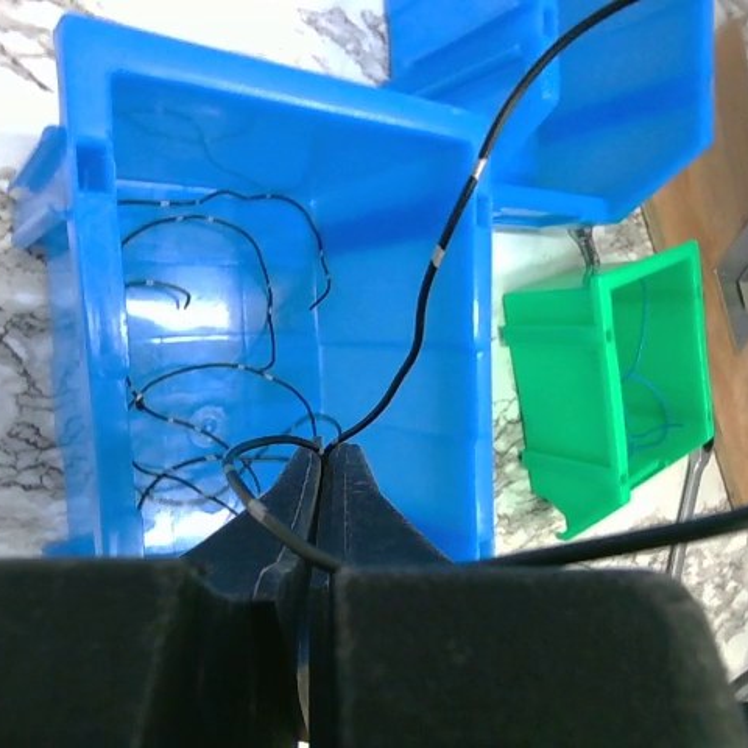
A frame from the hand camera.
**Question:** Please work out how wide the small green plastic bin at (608, 343) is.
**Answer:** 5.2 inches

**Question:** need distance the blue plastic bin at (172, 120) to the small green plastic bin at (608, 343)
**Answer:** 10.3 inches

**Question:** Which has the lower depth value, the blue plastic bin at (172, 120) or the small green plastic bin at (608, 343)?
**Answer:** the blue plastic bin

